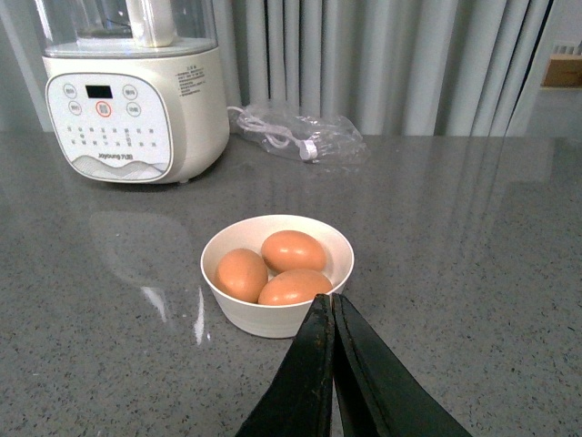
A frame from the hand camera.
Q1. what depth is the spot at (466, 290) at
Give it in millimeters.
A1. About 316 millimeters from the camera.

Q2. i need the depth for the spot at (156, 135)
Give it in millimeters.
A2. The camera is 427 millimeters from the spot at (156, 135).

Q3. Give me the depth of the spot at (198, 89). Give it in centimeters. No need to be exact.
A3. 45 centimeters or so.

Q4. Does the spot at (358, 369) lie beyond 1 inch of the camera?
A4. Yep.

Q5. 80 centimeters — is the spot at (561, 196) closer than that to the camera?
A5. Yep.

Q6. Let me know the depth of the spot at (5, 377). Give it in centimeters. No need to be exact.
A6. 24 centimeters from the camera.

